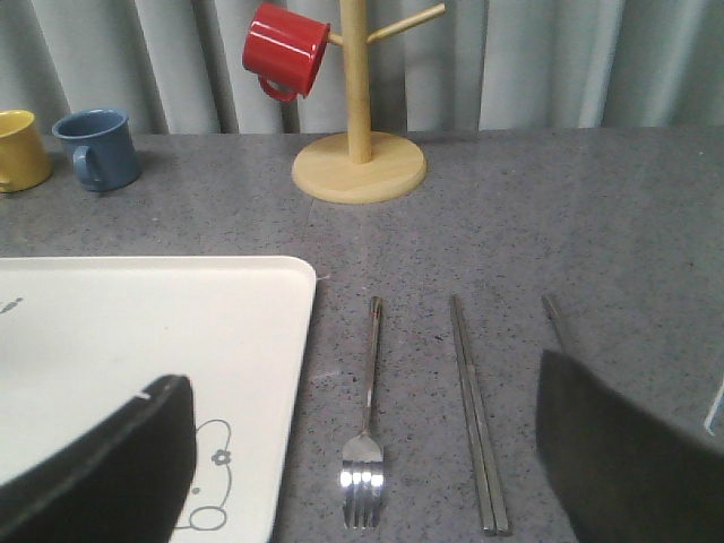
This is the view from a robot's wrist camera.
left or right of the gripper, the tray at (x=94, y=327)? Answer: left
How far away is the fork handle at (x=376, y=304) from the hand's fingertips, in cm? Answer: 32.4
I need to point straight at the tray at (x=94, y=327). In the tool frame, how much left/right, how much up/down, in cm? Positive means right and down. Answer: -20.8, 13.0
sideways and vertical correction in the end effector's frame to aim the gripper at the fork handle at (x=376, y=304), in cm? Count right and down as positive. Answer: 0.9, 11.8
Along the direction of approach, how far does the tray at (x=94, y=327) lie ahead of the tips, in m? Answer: 0.285
